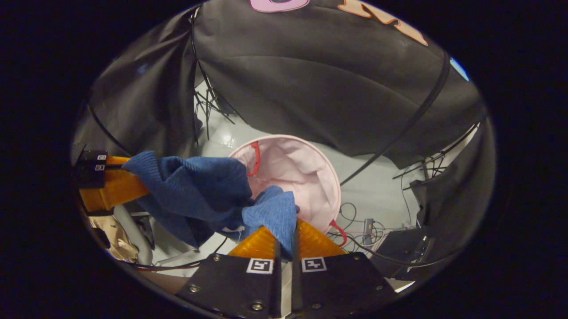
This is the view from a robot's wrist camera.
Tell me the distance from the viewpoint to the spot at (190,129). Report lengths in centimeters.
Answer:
79.1 centimeters, roughly.
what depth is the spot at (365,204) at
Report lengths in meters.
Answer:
Depth: 0.801 meters.
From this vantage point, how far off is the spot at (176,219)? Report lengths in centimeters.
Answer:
The spot at (176,219) sits about 9.4 centimeters away.
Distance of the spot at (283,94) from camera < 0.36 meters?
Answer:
No
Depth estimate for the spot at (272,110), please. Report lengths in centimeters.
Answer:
Close to 77.9 centimeters.
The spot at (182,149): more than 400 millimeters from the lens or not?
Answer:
Yes
